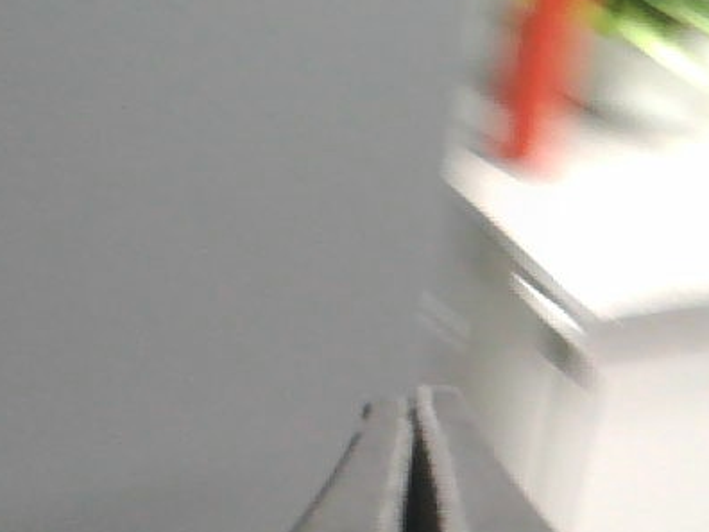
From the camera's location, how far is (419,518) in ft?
0.327

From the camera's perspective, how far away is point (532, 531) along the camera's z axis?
8.6cm

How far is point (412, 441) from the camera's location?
0.102m

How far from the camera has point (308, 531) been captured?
0.085 metres
